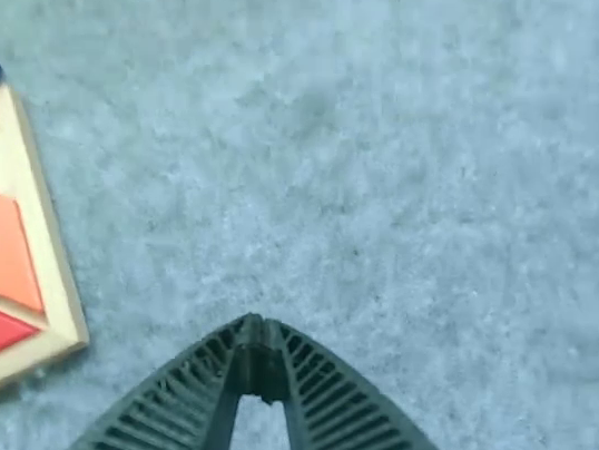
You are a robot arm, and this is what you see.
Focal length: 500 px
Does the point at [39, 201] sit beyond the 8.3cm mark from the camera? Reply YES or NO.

YES.

